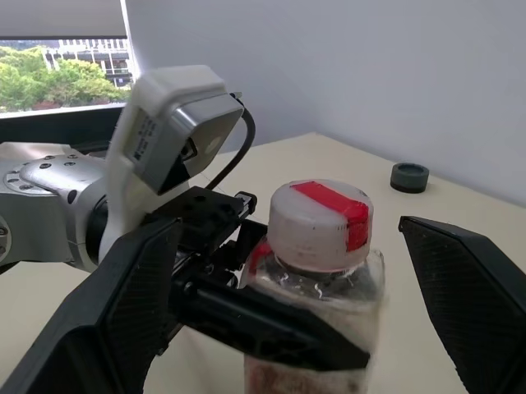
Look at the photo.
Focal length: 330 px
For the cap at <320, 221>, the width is 3 cm.
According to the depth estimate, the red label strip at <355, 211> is 10 cm from the camera.
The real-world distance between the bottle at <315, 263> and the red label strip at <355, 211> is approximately 2 cm.
